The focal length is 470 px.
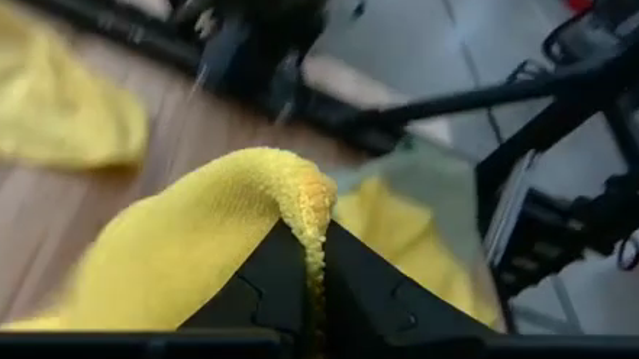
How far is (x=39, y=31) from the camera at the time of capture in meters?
0.433

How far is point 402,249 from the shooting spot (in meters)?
0.481

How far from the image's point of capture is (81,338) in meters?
0.033

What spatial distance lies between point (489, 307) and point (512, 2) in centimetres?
476.6

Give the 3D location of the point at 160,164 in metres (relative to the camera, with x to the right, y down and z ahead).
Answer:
(-0.154, -0.015, 0.439)

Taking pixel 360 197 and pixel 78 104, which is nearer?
pixel 78 104

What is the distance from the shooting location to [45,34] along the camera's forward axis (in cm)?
43.4

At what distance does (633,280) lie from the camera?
2479mm

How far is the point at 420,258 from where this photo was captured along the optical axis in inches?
19.19

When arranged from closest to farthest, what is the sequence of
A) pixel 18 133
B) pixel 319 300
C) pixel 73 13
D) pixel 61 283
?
pixel 319 300
pixel 61 283
pixel 18 133
pixel 73 13

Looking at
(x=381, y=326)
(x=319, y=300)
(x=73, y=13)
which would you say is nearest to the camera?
(x=381, y=326)

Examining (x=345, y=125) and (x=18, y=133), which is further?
(x=345, y=125)

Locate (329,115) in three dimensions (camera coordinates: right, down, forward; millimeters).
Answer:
(11, -83, 602)

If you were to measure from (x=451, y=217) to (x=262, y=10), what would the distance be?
324mm

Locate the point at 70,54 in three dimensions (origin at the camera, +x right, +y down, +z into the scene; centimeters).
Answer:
(-24.8, -12.5, 43.9)

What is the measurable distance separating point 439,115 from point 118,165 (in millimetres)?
380

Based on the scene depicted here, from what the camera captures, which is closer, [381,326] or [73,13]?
[381,326]

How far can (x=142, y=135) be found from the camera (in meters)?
0.427

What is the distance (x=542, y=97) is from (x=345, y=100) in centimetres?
23.9

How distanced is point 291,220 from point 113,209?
0.329 meters

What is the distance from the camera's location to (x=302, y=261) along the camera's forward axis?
81 mm

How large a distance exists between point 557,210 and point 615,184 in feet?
0.303

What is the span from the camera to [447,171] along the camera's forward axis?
596 mm
